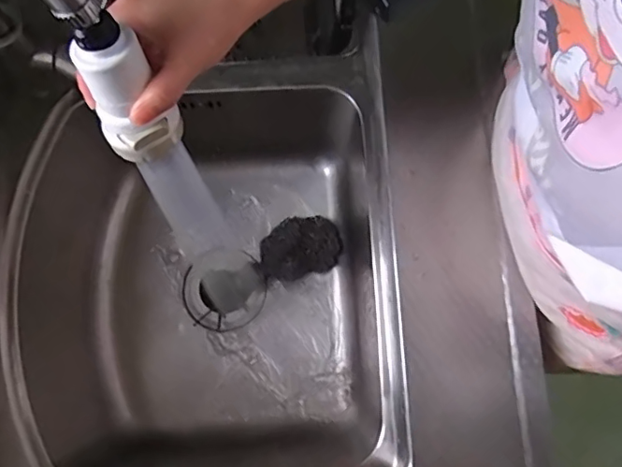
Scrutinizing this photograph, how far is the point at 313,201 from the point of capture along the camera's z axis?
73.6 cm

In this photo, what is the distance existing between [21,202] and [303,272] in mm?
343

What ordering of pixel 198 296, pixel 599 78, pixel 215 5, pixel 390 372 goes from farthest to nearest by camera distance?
pixel 198 296 → pixel 390 372 → pixel 215 5 → pixel 599 78

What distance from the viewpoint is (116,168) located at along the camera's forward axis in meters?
0.69

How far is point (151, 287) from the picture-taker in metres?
0.76

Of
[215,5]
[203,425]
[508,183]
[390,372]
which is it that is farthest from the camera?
[203,425]

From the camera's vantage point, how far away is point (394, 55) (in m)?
0.76

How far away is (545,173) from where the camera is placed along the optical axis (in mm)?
337

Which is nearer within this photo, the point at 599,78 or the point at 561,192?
the point at 599,78

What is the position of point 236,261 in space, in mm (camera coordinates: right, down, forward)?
(-102, 38, 751)

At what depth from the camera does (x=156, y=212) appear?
0.75m

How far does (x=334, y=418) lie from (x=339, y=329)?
0.361 feet

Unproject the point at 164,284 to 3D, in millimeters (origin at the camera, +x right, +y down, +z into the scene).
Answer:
(-203, 71, 759)

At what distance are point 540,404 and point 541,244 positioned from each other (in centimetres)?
16.8

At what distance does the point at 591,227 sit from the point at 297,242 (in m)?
0.45

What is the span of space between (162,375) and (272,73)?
1.387 feet

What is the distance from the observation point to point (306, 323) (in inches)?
28.66

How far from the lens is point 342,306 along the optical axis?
71.6cm

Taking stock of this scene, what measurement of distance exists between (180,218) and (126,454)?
28.8 cm

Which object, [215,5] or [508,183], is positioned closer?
[215,5]

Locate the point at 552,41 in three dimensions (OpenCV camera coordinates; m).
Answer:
(0.136, -0.108, 0.313)

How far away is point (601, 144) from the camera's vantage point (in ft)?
0.90
